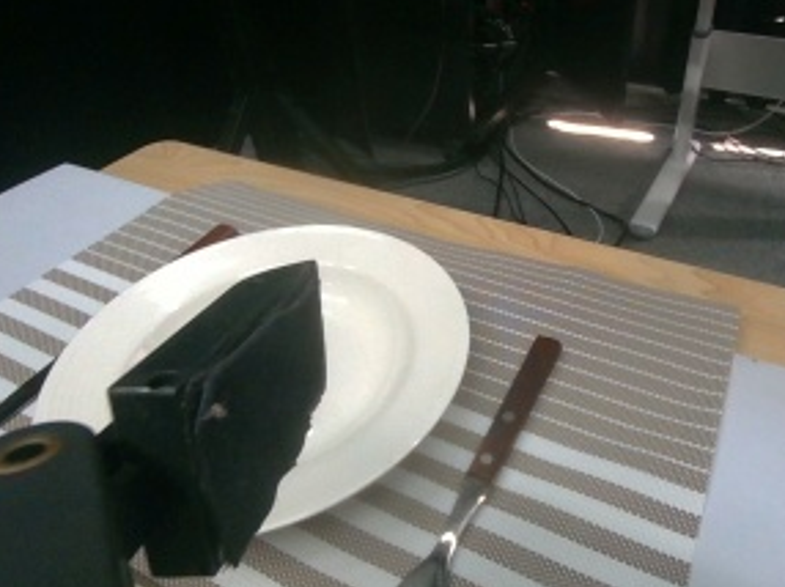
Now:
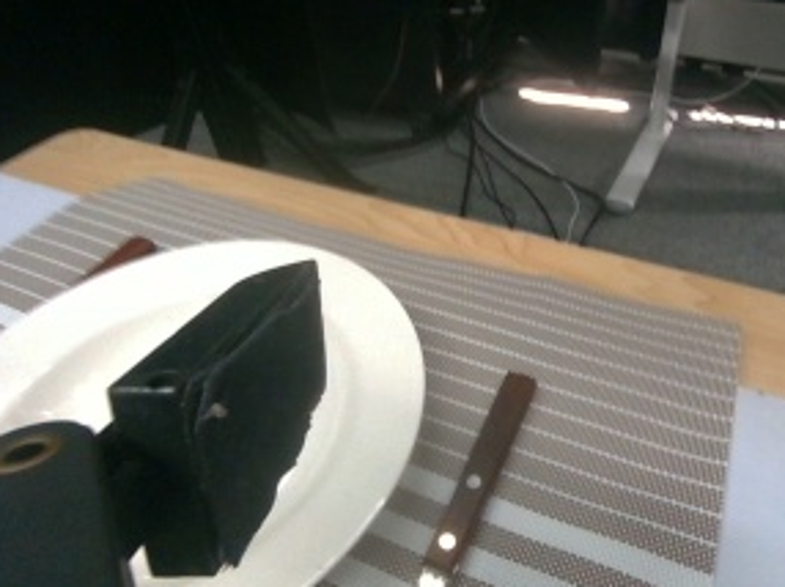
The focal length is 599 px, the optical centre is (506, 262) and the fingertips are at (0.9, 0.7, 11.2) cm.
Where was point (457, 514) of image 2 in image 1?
[493, 442]
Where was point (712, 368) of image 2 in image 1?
[713, 341]
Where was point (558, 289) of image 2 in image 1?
[581, 276]
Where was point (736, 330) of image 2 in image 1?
[737, 313]
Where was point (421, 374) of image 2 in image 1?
[466, 333]
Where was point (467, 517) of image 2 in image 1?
[502, 444]
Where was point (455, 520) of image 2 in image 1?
[492, 446]
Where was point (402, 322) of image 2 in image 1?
[450, 290]
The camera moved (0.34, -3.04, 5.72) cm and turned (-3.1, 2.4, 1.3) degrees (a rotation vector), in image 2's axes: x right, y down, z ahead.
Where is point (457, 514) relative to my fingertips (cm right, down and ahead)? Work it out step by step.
Match in image 1: (493, 442)
Lens distortion: small
With the camera's turn undone = (493, 442) rotated by (3.1, -2.4, -1.3) degrees = (472, 408)
Shift in y = 408 - 514 = -106 px
Pixels from centre = 408 - 262 = 146 px
Depth = (focal length * move down - pixels from centre * move ahead) / shift = (599 * (-3.04) - 146 * 5.72) / (-106) = (-1820.96 - 835.12) / (-106) = -2656.08 / (-106) = 25.1 cm
Right of the camera = (x - centre x) * depth / focal length = (457 - 506) * 25.1 / 599 = -2.1 cm
Down from the camera = (y - centre y) * depth / focal length = (514 - 262) * 25.1 / 599 = 10.6 cm
From the fingertips = (right, down, depth) - fingertips = (-2.1, 10.6, 25.1) - (0.9, 0.7, 11.2) = (-3.0, 9.9, 13.9) cm
Would the fingertips close on that exact spot? no
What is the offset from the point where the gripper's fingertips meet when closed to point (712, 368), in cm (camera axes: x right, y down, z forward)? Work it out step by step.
Match in image 1: (713, 341)
Lens distortion: small
With the camera's turn undone = (713, 341) rotated by (3.1, -2.4, -1.3) degrees = (686, 303)
Shift in y = 303 - 368 = -65 px
Pixels from centre = 303 - 262 = 41 px
Depth = (focal length * move down - pixels from centre * move ahead) / shift = (599 * (-3.04) - 41 * 5.72) / (-65) = (-1820.96 - 234.52) / (-65) = -2055.48 / (-65) = 31.6 cm
Right of the camera = (x - centre x) * depth / focal length = (712 - 506) * 31.6 / 599 = 10.9 cm
Down from the camera = (y - centre y) * depth / focal length = (368 - 262) * 31.6 / 599 = 5.6 cm
From the fingertips = (right, down, depth) - fingertips = (10.9, 5.6, 31.6) - (0.9, 0.7, 11.2) = (10.0, 4.9, 20.4) cm
Would the fingertips close on that exact spot? no
